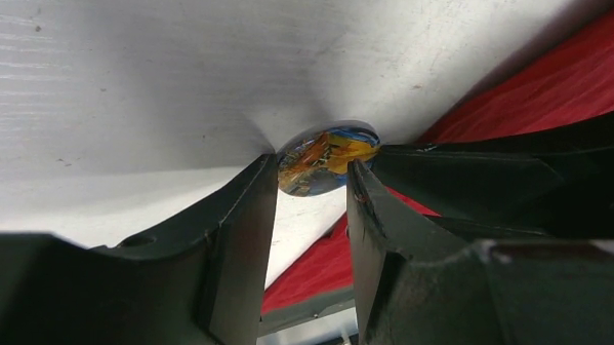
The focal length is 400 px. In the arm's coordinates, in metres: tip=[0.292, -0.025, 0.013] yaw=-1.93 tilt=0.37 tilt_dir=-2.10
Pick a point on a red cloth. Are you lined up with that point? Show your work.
Red cloth: at (600, 71)
Going straight down, the gripper lands at: (307, 157)
Gap right in the image ≈ 0.145 m
Gap up in the image ≈ -0.008 m, ignoring height (the point only appears above the landing spot because of the viewpoint)
Image right, in the arm's axes = (cos(yaw), sin(yaw)) = (cos(-1.93), sin(-1.93)) = (-0.352, -0.936)
Image up, in the arm's axes = (-sin(yaw), cos(yaw)) = (0.936, -0.352)
Move = gap right × image right + gap up × image up = 0.145 × (-0.352, -0.936) + (-0.008) × (0.936, -0.352) = (-0.059, -0.133) m
Goal = tip + move = (0.292, -0.025) + (-0.059, -0.133) = (0.233, -0.158) m
Length of the move = √((-0.059)² + (-0.133)²) = 0.145 m
Lined up (within 0.02 m)? 0.145 ≥ 0.02, so no
